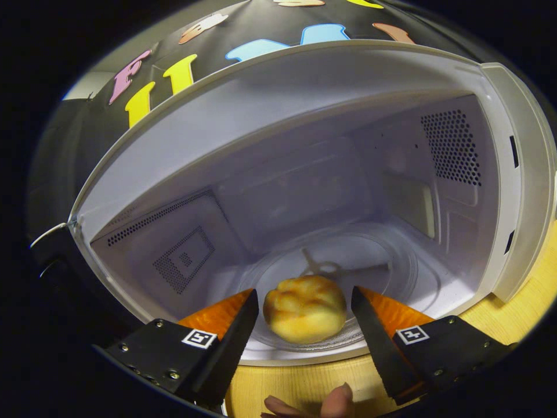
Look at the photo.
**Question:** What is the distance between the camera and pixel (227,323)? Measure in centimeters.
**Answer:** Looks like 9.0 cm.

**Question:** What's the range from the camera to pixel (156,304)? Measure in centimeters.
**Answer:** Depth: 11.1 cm.

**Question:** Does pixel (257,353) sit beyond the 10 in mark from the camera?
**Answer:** no

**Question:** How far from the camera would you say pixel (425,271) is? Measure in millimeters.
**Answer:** It's about 134 mm away.

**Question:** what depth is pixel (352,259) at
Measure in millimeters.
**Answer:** Its depth is about 209 mm.

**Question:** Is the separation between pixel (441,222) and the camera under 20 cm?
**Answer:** yes

